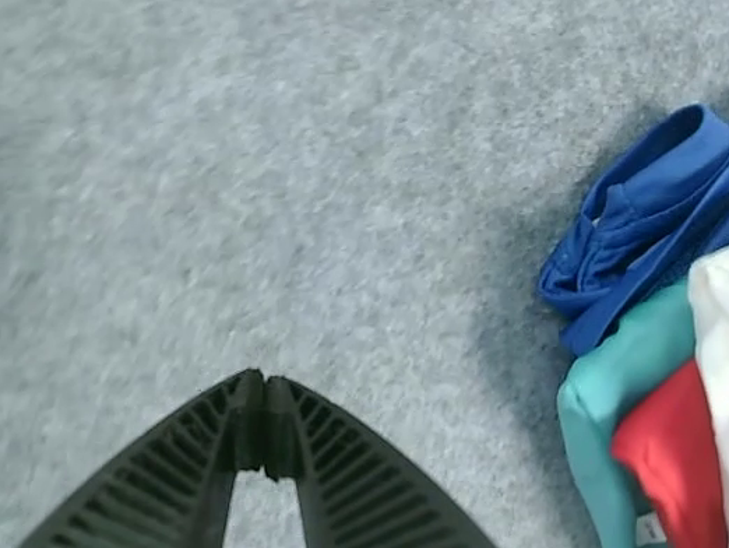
**Compare the depth of the point at 217,418 and the blue shirt seen at 651,217. Which is farther?**
The blue shirt seen at 651,217.

**The teal shirt seen at 609,432 is how far from the camera? No need to be exact.**
9 inches.

**What distance separates the red shirt seen at 671,463 from the point at 157,505? No need to be exact.**
7 inches.

**Which of the point at 250,355 and the red shirt seen at 671,463 is the camera farther from?**
The point at 250,355.

**What is the Euclidean distance between the blue shirt seen at 651,217 and the teal shirt seen at 609,432? No need to be exact.**
3 inches.

